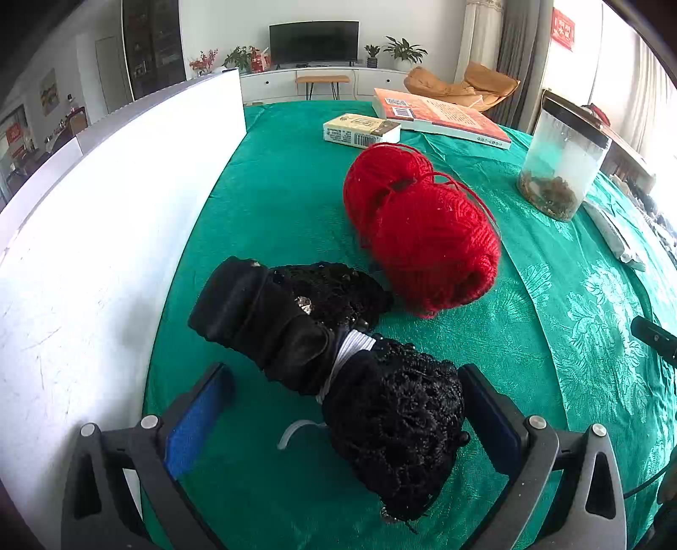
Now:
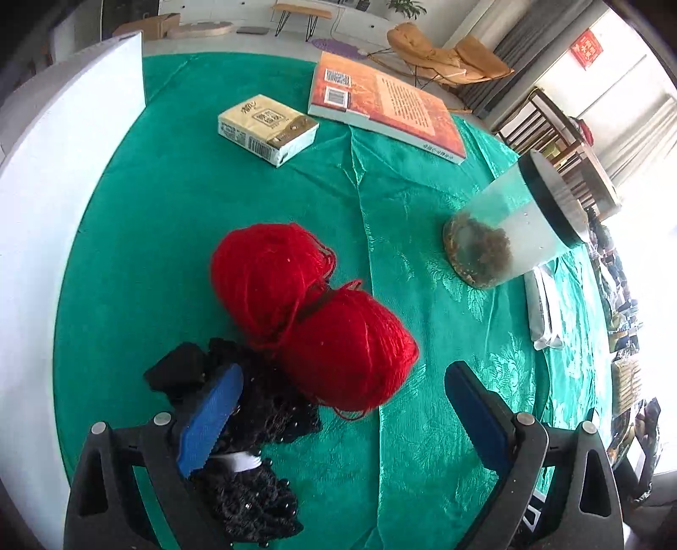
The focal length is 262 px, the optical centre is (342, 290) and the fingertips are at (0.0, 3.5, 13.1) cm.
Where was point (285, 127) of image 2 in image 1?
[379, 125]
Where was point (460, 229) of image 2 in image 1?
[528, 182]
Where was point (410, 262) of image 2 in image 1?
[502, 200]
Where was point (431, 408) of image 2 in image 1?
[567, 299]
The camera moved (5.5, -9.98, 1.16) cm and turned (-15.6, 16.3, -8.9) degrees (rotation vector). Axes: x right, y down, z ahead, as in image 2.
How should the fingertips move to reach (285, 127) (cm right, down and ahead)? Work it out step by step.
Match in image 1: (379, 125)
Lens distortion: too large to triangulate
Depth: about 17.6 cm
Right of the camera: about -4.6 cm
Down from the camera: about -13.0 cm
From the fingertips = (right, down, depth) - fingertips = (-4.6, -13.0, 17.6) - (0.0, 3.5, 13.1) = (-4.6, -16.5, 4.5) cm
Is that point where the fingertips would close? no
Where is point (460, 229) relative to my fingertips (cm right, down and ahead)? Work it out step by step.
Match in image 1: (528, 182)
Lens distortion: too large to triangulate
Depth: about 20.4 cm
Right of the camera: about 10.1 cm
Down from the camera: about -5.2 cm
From the fingertips = (right, down, depth) - fingertips = (10.1, -5.2, 20.4) - (0.0, 3.5, 13.1) = (10.1, -8.7, 7.3) cm
Is that point where the fingertips would close? no
